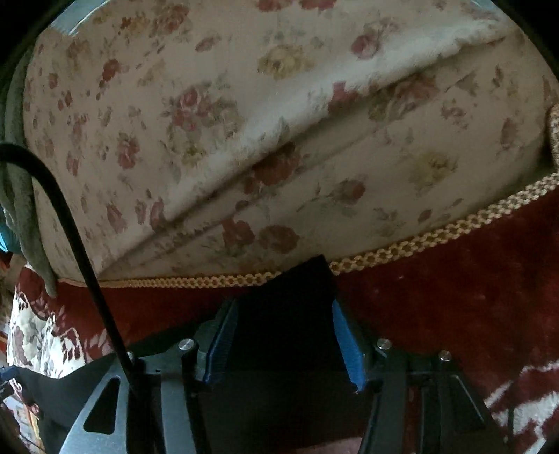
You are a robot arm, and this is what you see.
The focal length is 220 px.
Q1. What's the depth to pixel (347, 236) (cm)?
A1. 12.3cm.

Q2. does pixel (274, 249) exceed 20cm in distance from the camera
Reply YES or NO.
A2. NO.

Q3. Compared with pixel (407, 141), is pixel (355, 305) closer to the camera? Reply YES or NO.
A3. NO.

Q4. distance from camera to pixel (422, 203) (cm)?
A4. 9.8cm.

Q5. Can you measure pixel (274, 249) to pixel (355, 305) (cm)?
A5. 6.3cm.

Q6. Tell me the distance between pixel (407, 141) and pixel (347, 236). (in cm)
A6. 6.5cm.

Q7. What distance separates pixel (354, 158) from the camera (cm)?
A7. 9.3cm.

